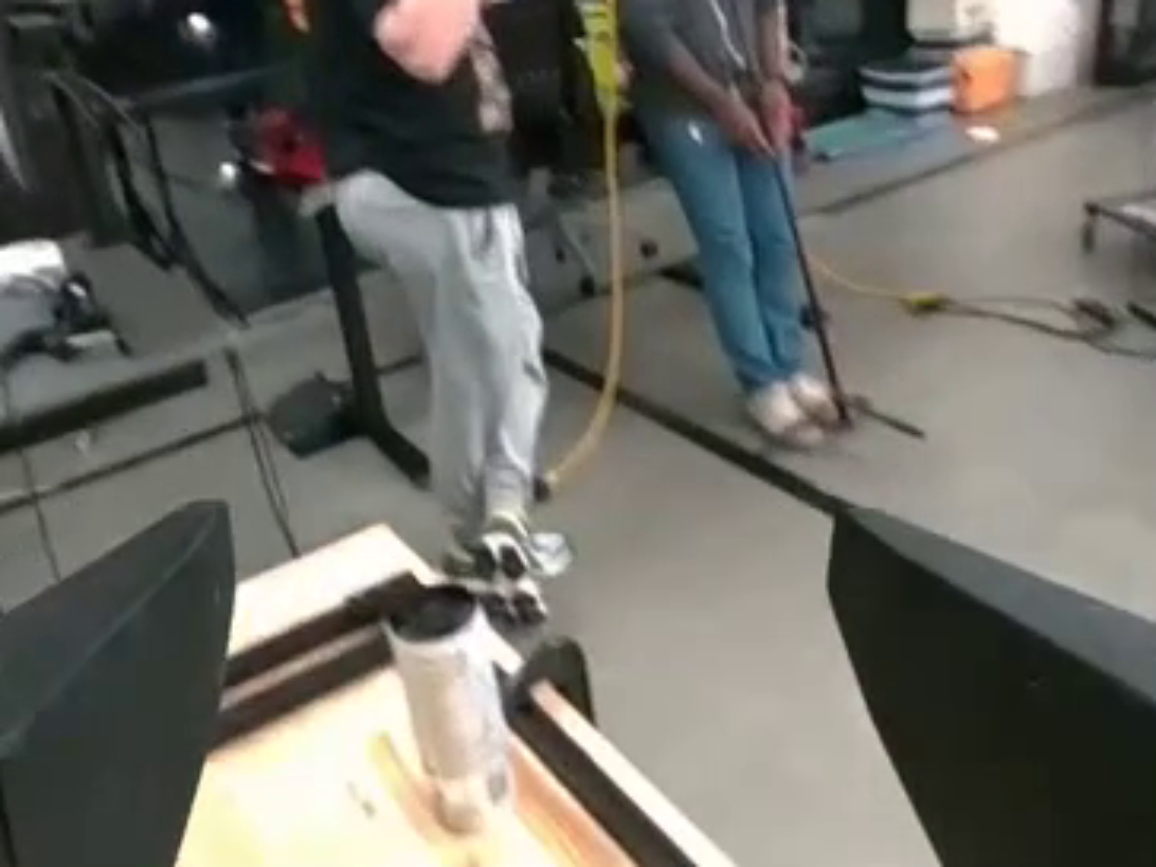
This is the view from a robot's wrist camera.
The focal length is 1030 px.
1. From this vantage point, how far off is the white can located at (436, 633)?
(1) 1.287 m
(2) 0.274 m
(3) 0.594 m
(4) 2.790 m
3
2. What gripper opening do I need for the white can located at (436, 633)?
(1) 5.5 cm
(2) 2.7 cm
1
